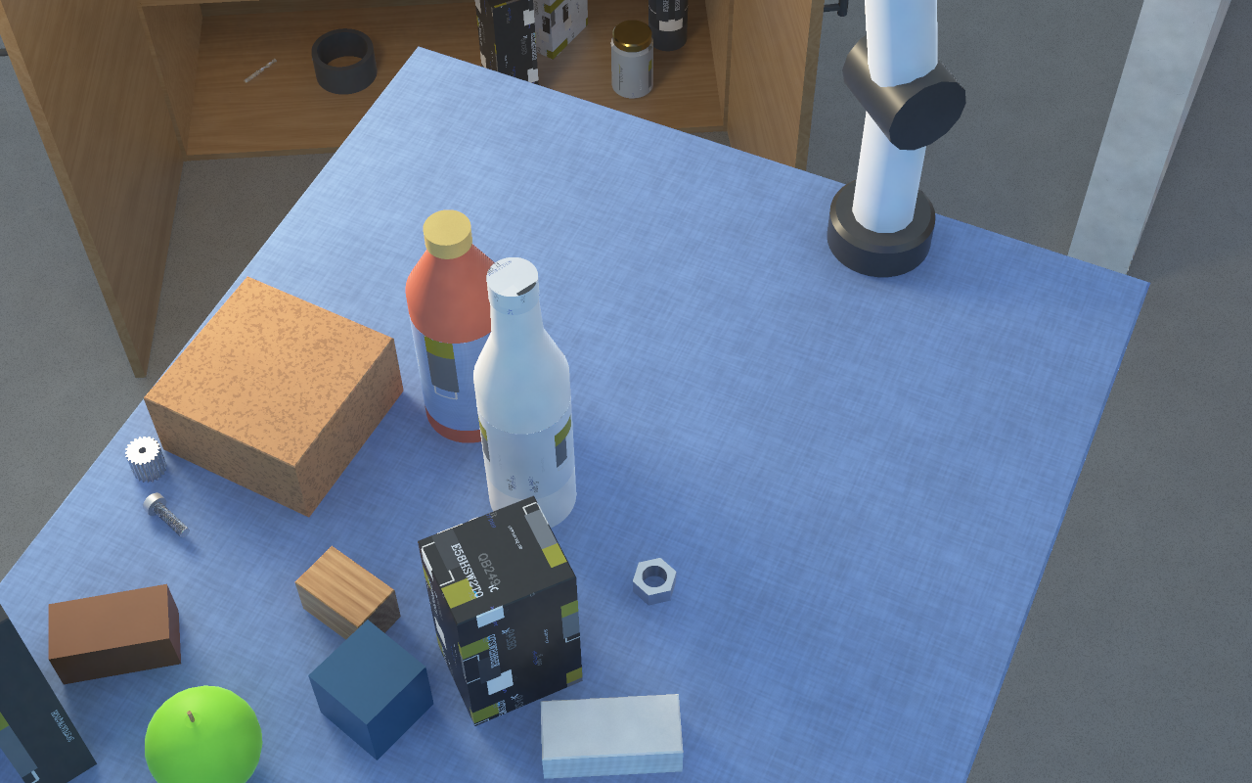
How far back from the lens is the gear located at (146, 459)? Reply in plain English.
The gear located at (146, 459) appears at a camera distance of 1.18 meters.
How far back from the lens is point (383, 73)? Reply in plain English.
Point (383, 73) appears at a camera distance of 2.62 meters.
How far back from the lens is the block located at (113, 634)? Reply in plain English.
The block located at (113, 634) appears at a camera distance of 1.08 meters.
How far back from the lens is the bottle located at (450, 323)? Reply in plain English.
The bottle located at (450, 323) appears at a camera distance of 1.10 meters.
